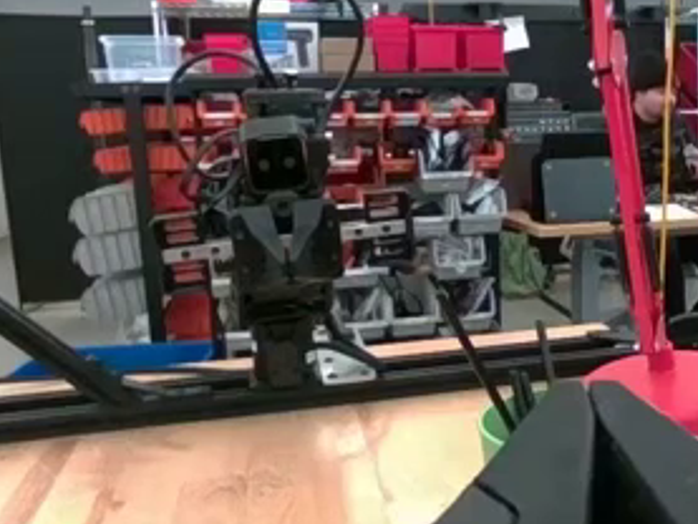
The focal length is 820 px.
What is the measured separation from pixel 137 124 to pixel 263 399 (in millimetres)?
1856

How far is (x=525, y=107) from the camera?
350.9cm

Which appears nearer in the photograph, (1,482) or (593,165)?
(1,482)

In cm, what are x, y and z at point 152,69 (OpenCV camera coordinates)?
(-56.1, -56.8, 255.9)

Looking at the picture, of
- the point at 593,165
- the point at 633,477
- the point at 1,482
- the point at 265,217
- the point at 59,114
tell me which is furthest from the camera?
the point at 59,114

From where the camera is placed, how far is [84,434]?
73.5 cm

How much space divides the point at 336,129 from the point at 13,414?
1.592m

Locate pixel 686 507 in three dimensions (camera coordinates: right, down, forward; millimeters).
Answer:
(28, 21, 65)

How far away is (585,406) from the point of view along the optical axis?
9.1cm

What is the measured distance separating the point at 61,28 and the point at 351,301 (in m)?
2.071

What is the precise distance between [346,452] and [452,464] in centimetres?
9.1

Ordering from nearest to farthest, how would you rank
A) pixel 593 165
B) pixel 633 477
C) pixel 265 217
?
pixel 633 477
pixel 265 217
pixel 593 165

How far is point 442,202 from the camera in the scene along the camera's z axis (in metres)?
2.239

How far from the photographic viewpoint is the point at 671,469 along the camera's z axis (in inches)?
2.85

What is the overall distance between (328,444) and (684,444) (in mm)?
605

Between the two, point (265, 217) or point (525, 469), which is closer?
point (525, 469)

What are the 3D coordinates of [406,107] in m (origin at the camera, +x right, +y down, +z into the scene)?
(0.164, -0.417, 2.211)

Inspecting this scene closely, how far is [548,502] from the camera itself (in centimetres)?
6.8

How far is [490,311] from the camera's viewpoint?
2.299m

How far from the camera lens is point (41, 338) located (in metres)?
0.730

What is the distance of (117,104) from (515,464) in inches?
102.36

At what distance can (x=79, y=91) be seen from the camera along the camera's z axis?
99.85 inches
